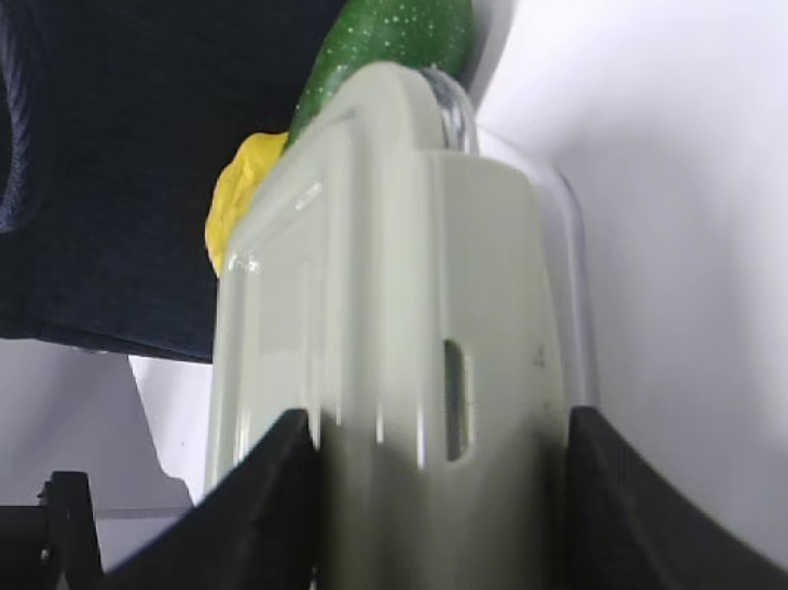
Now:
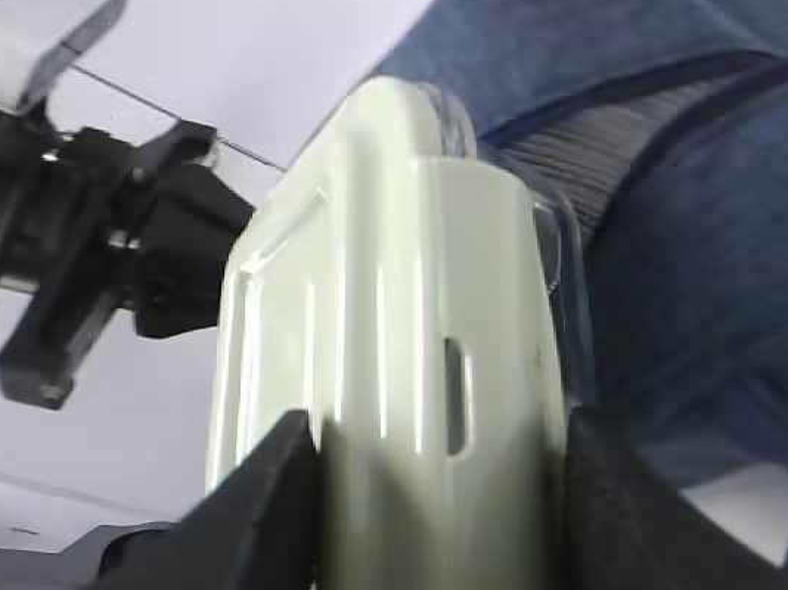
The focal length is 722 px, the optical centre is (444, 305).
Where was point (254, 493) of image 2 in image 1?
on the gripper
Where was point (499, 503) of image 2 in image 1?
moved
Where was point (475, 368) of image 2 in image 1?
moved
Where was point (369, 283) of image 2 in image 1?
moved
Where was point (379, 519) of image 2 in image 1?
moved
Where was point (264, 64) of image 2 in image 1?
out of view
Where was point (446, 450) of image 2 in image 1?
moved
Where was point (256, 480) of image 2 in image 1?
on the gripper
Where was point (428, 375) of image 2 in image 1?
moved
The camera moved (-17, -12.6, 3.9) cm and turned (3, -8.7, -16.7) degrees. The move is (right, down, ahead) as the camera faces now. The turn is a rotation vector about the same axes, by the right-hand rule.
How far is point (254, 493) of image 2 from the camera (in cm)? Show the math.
Match in image 1: it moves with the camera, so can't triangulate
Depth ≈ 8.8 cm
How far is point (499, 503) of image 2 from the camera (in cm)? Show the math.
Match in image 1: it moved, so can't triangulate
Depth ≈ 9.4 cm
